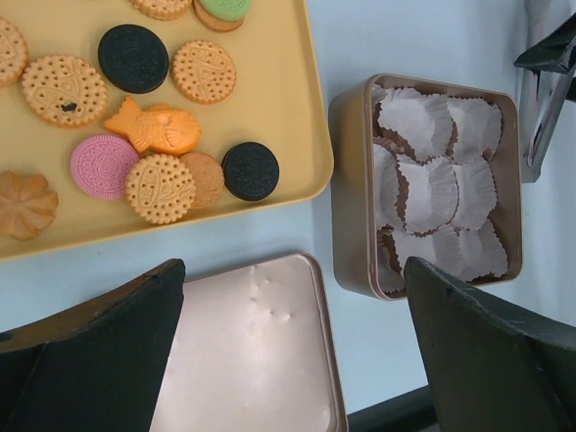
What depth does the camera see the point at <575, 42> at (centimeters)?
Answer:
38.0 cm
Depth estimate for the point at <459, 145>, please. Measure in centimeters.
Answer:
37.9 cm
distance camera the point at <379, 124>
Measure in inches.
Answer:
13.5 in
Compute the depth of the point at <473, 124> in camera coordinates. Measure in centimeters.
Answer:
38.1 cm
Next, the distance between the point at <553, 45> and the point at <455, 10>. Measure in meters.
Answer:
0.111 m
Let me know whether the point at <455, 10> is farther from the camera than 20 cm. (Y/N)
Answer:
Y
